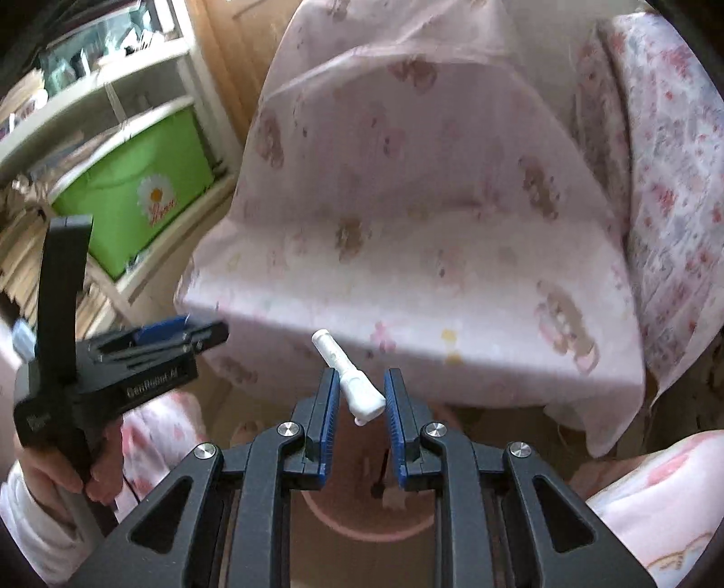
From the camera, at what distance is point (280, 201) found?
0.407m

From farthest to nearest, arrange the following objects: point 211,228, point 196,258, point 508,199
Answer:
point 211,228 > point 196,258 > point 508,199

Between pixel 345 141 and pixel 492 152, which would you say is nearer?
pixel 492 152

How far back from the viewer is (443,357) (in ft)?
0.678

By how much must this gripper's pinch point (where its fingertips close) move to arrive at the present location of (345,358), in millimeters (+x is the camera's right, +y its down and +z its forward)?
(-9, -10, 5)

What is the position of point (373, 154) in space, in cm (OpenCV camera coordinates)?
(1.5, -19.5, 32.3)

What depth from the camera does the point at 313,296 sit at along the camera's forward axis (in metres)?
0.284

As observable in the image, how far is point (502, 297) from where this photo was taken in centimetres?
22.9

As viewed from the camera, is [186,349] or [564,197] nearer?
[186,349]

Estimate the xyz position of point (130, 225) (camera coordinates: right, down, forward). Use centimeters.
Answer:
(-50.8, -17.6, 43.6)

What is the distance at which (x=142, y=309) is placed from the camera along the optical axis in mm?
459

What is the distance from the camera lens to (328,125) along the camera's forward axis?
30.1cm

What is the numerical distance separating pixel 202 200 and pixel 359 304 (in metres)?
0.585

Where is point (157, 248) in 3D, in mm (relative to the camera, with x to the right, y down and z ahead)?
(-448, -125, 481)

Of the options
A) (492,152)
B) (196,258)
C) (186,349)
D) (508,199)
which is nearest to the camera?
(186,349)

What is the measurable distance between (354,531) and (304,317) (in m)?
0.293

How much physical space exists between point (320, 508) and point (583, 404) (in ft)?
1.159

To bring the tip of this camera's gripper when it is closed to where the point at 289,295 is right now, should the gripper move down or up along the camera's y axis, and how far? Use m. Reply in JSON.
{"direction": "up", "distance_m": 0.047}

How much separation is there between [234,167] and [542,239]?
748 mm

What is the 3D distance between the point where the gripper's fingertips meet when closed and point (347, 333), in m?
0.114

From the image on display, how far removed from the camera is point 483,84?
215 millimetres

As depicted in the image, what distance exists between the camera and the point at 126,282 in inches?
16.63

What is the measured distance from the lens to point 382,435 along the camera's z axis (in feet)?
1.766

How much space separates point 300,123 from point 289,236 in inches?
6.30

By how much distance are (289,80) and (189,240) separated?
42.2 centimetres

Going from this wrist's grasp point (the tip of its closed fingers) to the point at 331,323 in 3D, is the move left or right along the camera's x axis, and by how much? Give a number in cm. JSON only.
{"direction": "left", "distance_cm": 2.9}

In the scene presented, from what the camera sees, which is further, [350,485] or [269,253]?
[350,485]
